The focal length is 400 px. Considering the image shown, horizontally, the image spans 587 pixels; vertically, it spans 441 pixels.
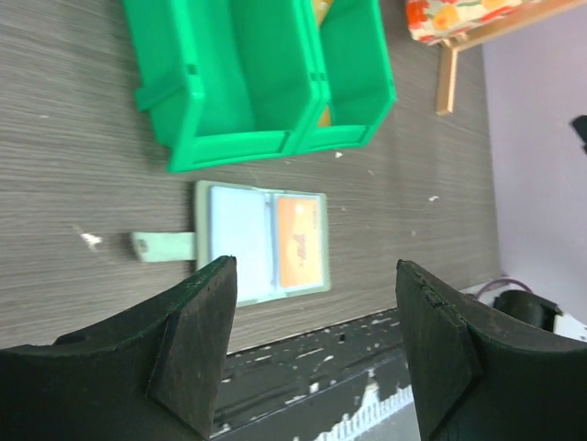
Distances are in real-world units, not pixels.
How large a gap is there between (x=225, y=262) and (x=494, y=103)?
2.840 ft

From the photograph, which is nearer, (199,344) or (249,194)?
(199,344)

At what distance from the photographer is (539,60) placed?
76.2 centimetres

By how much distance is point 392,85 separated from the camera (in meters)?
0.407

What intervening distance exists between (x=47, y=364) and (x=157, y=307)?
0.160 feet

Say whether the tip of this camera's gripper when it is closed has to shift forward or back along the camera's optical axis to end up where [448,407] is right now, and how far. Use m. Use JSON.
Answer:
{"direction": "back", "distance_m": 0.064}

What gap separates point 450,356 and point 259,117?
31.9cm

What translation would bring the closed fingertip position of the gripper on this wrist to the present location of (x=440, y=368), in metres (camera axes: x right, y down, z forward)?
(0.027, 0.016, -0.058)

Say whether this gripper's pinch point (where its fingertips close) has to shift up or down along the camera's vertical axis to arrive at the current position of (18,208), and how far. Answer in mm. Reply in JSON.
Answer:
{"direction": "up", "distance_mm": 26}

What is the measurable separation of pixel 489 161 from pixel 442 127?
0.705ft

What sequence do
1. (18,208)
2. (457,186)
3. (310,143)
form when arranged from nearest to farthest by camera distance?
1. (18,208)
2. (310,143)
3. (457,186)

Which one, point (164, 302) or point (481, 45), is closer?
point (164, 302)

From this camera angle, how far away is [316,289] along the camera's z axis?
0.417m

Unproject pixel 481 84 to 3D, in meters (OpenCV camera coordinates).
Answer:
(0.401, -0.290, 0.813)

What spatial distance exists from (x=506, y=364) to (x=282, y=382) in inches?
13.65

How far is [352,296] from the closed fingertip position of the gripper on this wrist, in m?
0.324

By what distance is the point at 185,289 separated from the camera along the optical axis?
0.110m

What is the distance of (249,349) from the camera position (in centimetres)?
35.5

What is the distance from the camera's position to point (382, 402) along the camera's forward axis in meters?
0.474

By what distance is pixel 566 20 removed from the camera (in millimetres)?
729

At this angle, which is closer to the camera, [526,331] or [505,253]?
[526,331]

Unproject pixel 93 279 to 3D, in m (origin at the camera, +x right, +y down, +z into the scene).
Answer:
(-0.134, 0.040, 0.274)

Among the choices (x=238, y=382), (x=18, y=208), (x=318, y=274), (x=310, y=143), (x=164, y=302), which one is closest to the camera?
(x=164, y=302)

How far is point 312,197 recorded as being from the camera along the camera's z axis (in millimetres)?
411

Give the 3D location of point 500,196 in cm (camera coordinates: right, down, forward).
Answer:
(44.3, -5.2, 81.7)

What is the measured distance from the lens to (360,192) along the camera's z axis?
0.487 meters

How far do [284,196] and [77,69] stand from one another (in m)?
0.194
